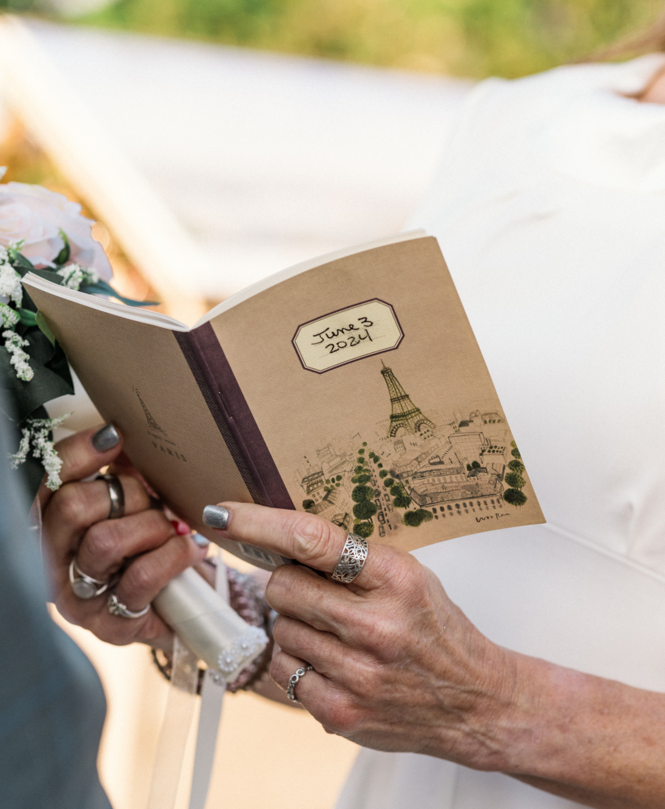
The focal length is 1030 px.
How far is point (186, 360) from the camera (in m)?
0.43
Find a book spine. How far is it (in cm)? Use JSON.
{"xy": [234, 417], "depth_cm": 43.6}
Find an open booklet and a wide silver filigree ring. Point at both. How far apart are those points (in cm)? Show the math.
Open booklet: at (310, 397), depth ~ 44.1 cm
Wide silver filigree ring: at (351, 559), depth ~ 44.4 cm
Offset in the image plane ~ 7.2 cm
Depth offset = 44.4 - 44.1 = 0.3 cm
Distance = sqrt(offset in the image plane**2 + depth offset**2) = sqrt(7.2**2 + 0.3**2) = 7.2 cm
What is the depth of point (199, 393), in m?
0.44
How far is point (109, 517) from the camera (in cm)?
54.6
